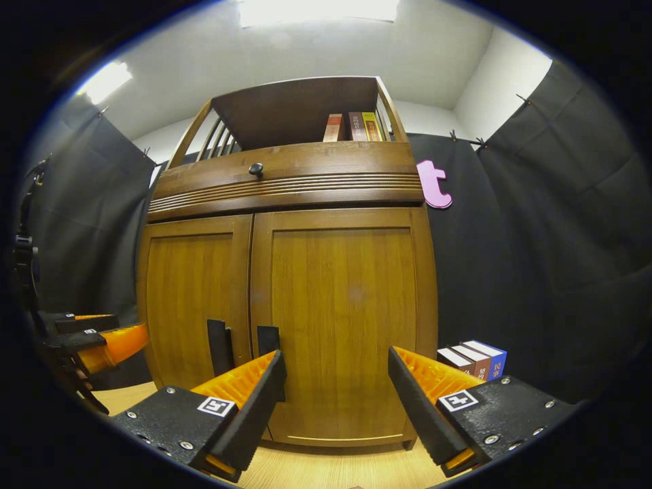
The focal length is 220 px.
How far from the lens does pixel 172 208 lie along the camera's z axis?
1.214ft

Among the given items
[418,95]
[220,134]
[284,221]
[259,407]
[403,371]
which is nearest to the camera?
[259,407]

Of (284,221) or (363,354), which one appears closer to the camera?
(363,354)

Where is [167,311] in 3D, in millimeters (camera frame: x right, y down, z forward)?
(-301, 141, 315)

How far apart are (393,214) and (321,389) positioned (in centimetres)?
33.6

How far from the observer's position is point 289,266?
12.87 inches

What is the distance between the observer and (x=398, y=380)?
0.355ft

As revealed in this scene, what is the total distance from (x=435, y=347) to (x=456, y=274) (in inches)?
25.90

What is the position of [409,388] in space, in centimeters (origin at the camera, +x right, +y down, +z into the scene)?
(4.6, 8.9, 8.8)

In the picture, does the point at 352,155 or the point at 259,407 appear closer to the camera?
the point at 259,407

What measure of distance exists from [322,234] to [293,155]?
195mm

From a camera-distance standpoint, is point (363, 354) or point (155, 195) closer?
point (363, 354)

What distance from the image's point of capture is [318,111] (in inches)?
26.55

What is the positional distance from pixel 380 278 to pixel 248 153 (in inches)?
14.80

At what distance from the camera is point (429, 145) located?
995 millimetres

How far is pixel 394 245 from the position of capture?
317mm

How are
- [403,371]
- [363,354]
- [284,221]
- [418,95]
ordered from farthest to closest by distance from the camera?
[418,95] → [284,221] → [363,354] → [403,371]

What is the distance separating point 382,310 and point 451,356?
297mm

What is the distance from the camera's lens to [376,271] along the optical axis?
0.31 metres

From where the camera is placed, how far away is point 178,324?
309 millimetres

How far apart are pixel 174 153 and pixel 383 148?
540 mm

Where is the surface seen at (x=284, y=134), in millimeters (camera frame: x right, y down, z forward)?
(-179, -537, 814)

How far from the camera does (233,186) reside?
0.38 metres
